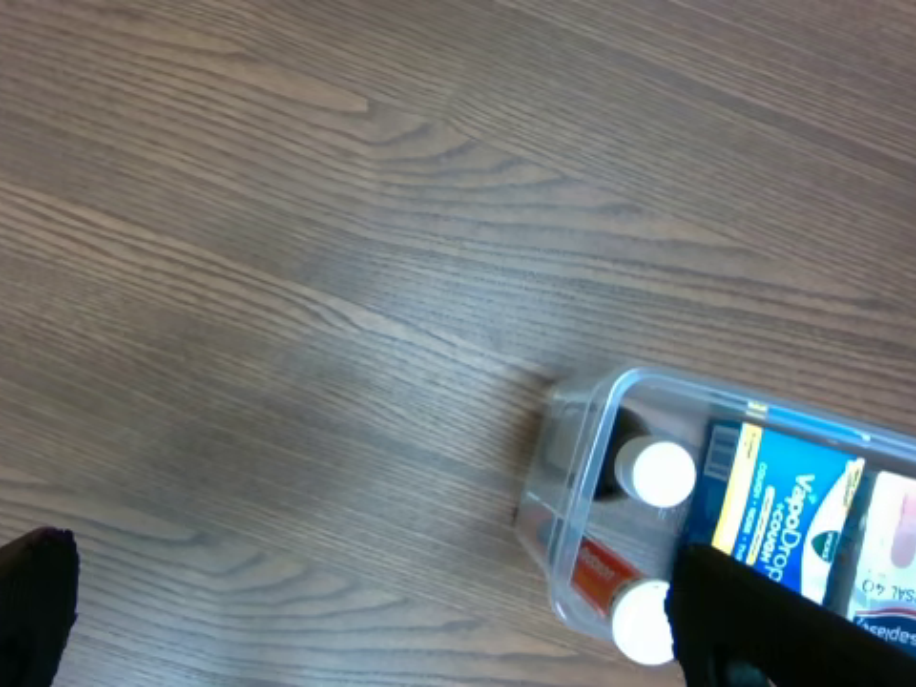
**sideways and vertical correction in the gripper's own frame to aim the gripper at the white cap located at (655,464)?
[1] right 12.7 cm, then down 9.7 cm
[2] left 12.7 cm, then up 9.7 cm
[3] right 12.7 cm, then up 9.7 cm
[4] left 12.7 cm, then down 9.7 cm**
1

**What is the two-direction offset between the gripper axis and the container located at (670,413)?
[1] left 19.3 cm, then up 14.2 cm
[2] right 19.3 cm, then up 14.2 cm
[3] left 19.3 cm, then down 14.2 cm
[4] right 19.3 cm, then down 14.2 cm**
4

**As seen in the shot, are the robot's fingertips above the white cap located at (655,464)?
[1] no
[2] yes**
1

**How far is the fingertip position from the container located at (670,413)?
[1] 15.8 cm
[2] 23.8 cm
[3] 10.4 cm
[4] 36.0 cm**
4

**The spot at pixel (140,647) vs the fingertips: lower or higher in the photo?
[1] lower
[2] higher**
1

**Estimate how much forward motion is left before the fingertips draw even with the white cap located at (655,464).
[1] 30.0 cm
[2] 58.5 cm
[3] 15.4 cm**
3

